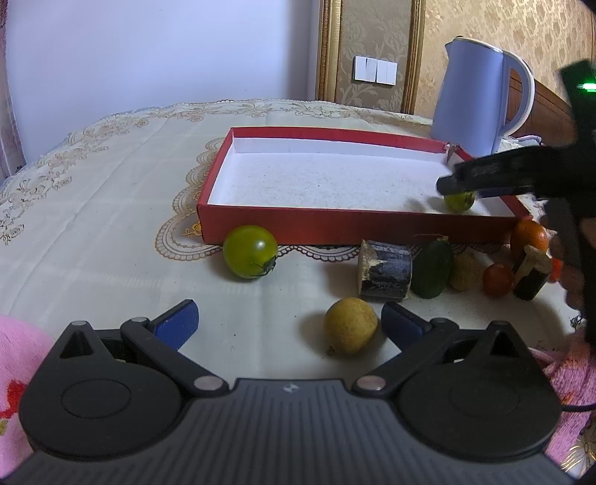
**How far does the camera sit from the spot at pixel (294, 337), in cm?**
14.2

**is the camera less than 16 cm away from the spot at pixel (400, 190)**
no

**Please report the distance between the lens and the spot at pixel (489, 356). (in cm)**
6.1

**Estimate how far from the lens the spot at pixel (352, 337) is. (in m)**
0.122

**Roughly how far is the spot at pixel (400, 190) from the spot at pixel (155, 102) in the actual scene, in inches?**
34.6

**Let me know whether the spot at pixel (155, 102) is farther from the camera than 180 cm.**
no

